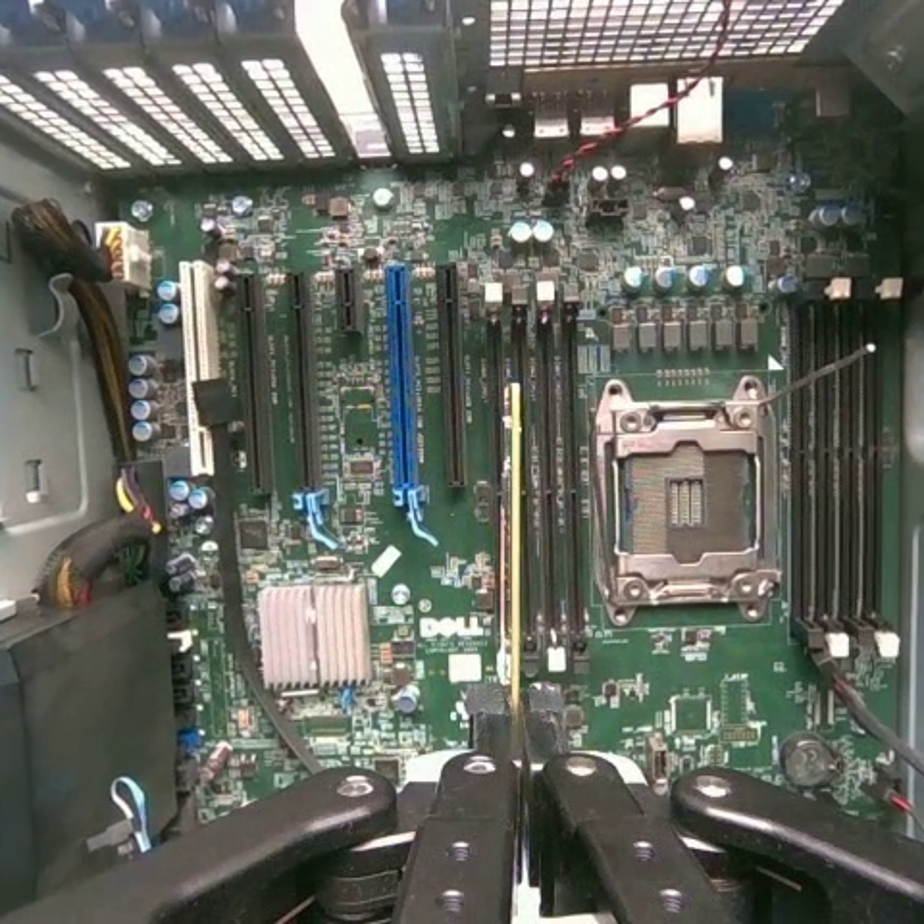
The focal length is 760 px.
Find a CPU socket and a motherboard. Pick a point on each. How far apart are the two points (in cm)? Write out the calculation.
CPU socket: at (686, 480), depth ~ 31.4 cm
Motherboard: at (668, 557), depth ~ 31.5 cm
Gap in the image plane ~ 3.3 cm
Depth gap = 31.5 - 31.4 = 0.1 cm
Total distance = sqrt(gap in the image plane**2 + depth gap**2) = sqrt(3.3**2 + 0.1**2) = 3.3 cm
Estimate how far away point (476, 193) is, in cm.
31.0
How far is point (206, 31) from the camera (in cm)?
20.2
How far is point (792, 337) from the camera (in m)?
0.31
